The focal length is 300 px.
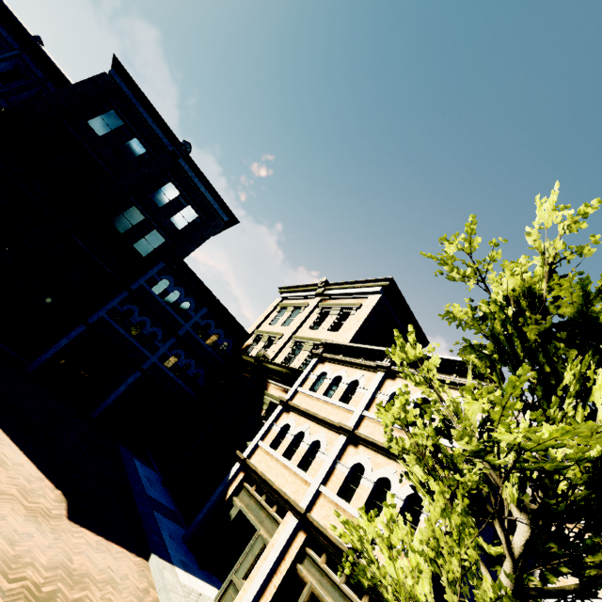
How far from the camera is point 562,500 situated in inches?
150

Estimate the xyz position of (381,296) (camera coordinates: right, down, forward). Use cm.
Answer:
(453, -24, 1697)

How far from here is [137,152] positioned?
1919 cm

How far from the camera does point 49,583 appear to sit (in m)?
5.44

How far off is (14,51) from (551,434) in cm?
3067

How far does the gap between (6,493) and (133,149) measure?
19.0m

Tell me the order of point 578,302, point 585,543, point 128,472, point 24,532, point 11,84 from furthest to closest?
point 11,84, point 128,472, point 24,532, point 585,543, point 578,302

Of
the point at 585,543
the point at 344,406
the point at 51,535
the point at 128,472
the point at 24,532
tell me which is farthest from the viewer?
the point at 128,472

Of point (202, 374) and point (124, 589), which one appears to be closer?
point (124, 589)

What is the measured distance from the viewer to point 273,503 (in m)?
10.4

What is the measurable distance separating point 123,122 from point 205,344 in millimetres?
14938

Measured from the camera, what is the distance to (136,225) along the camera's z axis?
19078mm

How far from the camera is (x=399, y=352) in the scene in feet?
21.0

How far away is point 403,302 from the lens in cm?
1766

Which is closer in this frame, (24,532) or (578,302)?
(578,302)

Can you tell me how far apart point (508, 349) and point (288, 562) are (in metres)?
8.21

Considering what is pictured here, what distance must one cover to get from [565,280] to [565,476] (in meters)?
2.70

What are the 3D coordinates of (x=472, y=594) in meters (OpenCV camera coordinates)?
(4.00, 6.86, 7.02)

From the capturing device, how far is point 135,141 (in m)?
19.1

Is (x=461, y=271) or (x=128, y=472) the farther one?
(x=128, y=472)

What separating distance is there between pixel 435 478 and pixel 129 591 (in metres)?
7.32

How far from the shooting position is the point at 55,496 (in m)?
7.86

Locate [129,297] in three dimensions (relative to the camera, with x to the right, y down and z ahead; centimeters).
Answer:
(-1035, -20, 1816)
